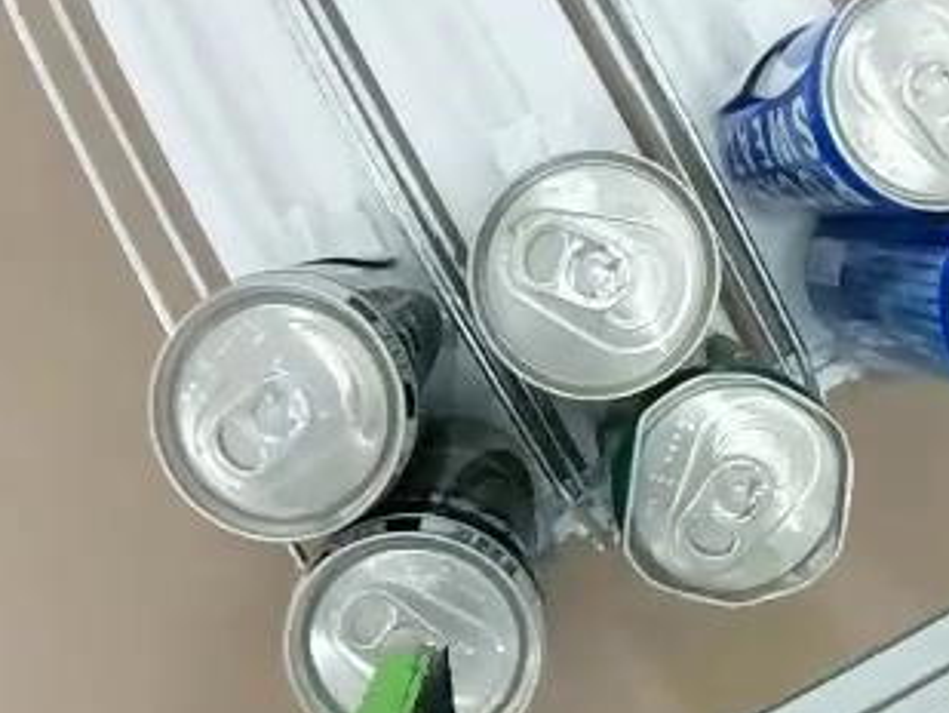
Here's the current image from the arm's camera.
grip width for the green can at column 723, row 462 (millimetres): 51
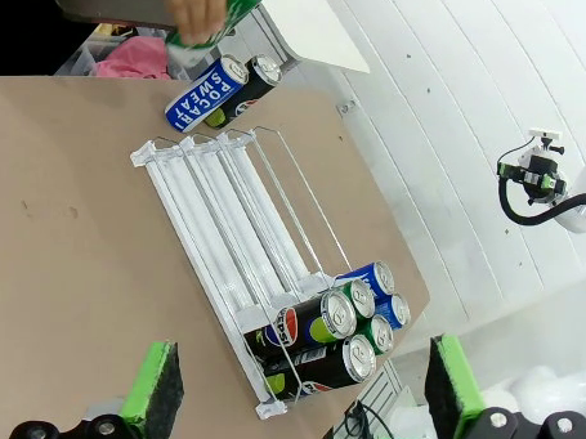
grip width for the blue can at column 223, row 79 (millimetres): 48
